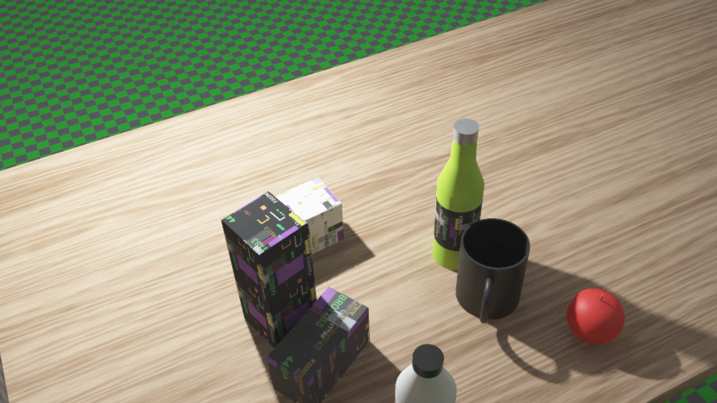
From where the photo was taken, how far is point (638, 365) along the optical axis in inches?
35.14

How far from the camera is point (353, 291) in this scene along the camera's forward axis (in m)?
0.99

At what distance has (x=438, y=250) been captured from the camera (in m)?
1.00

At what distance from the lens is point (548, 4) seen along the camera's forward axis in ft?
4.90

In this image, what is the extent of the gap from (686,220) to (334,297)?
541 mm

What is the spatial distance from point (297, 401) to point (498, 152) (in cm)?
53.5

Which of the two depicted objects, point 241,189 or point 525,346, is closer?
point 525,346

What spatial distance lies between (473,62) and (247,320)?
68.0 centimetres

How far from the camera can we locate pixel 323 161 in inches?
46.23

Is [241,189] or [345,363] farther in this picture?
[241,189]

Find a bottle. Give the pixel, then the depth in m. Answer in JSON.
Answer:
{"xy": [458, 194], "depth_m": 0.907}

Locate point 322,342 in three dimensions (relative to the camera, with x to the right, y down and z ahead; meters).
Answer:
(-0.042, 0.164, 0.846)

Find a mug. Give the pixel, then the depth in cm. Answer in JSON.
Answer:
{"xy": [488, 281], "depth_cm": 87.9}

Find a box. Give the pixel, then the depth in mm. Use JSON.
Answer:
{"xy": [319, 348], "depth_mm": 841}

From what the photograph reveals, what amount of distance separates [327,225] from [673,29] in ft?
2.78

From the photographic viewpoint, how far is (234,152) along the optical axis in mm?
1196

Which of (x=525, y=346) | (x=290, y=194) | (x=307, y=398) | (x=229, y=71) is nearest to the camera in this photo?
(x=307, y=398)

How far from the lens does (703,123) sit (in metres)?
1.21

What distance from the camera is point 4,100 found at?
252.1 cm

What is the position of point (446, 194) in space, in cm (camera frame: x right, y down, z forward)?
(11.0, -0.9, 91.5)
